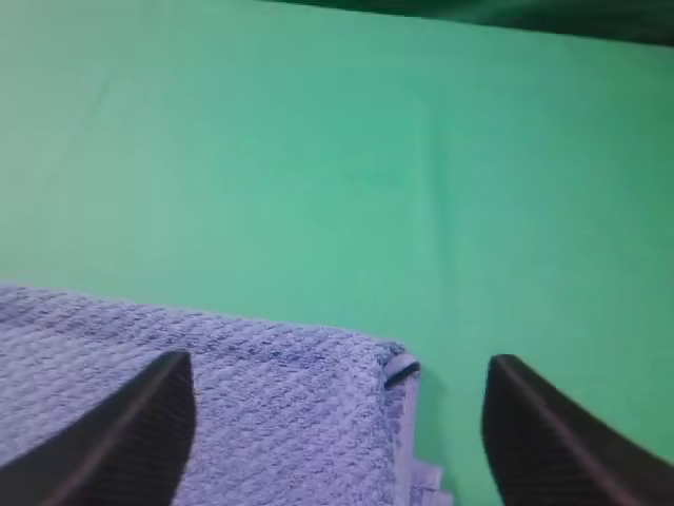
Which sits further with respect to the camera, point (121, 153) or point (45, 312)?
point (121, 153)

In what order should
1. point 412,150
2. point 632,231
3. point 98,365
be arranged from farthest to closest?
point 412,150 > point 632,231 > point 98,365

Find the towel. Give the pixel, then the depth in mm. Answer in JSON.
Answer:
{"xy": [212, 401], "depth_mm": 274}

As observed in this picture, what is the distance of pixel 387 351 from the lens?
0.278 m

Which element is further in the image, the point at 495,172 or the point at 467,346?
the point at 495,172

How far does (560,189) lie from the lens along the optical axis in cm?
35.5

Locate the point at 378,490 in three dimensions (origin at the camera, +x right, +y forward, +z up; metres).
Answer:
(0.019, 0.240, -0.115)

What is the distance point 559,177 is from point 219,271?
23.9 centimetres

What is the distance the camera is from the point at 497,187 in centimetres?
35.8

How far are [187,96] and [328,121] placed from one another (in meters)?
0.118

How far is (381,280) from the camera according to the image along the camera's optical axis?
32.8 centimetres

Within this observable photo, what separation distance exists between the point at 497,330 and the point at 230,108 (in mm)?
261

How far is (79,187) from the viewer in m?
0.379

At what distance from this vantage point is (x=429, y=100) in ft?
1.324

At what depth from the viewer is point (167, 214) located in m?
0.362

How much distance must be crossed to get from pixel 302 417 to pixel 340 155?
0.632 ft

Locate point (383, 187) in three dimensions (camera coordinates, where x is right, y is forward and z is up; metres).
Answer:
(0.033, 0.364, 0.037)

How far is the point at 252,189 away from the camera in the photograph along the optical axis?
14.56 inches
